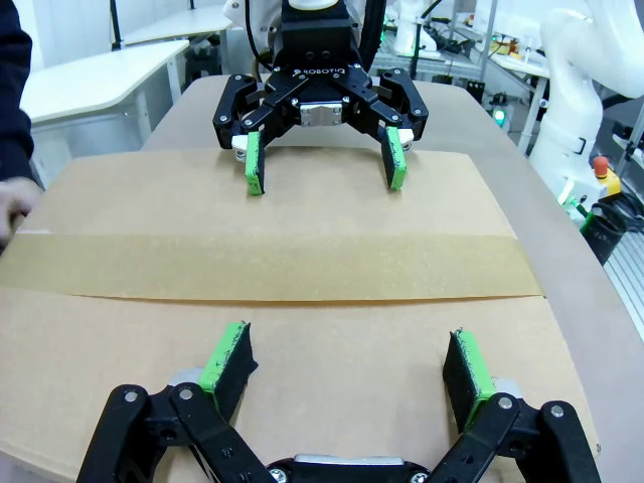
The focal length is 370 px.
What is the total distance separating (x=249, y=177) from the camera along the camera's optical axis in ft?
0.68

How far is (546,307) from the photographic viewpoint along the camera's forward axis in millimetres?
158

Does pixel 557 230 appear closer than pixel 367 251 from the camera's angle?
No

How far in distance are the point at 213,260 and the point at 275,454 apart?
0.10 m

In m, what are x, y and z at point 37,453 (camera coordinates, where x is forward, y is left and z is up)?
(0.095, 0.113, -0.082)

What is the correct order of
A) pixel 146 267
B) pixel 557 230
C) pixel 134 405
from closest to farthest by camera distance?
pixel 134 405, pixel 146 267, pixel 557 230

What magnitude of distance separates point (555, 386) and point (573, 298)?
0.795ft

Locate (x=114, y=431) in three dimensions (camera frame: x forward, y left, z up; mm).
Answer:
(76, 55, -48)

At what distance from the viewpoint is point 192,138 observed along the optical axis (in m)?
0.51

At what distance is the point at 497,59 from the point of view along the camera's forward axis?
4.480 ft

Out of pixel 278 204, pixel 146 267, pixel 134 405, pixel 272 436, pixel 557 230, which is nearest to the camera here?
pixel 134 405

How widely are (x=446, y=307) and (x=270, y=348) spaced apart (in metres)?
0.08

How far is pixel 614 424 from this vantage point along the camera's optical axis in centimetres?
20.8

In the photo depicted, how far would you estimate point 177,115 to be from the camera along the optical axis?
57.3 centimetres

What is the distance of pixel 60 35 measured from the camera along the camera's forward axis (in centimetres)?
117.9

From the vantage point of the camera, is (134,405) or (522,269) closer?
(134,405)

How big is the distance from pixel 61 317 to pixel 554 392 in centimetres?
23.1

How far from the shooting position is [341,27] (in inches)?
9.02

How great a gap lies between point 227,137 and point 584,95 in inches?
23.54

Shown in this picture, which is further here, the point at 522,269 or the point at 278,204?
the point at 278,204

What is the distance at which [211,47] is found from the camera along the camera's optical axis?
2.35 m

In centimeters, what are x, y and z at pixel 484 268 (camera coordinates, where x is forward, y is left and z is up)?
(17.9, -8.5, -1.1)

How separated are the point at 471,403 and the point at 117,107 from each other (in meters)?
1.08
